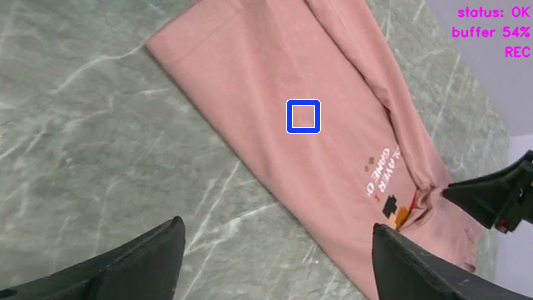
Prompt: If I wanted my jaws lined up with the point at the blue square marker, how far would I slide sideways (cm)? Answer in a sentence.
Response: The lateral move that lines the hand up with the point at the blue square marker is 1.5 centimetres to the right.

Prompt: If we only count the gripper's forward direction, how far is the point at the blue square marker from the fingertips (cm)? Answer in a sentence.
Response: The approach depth from the fingertips to the point at the blue square marker is about 22.3 centimetres.

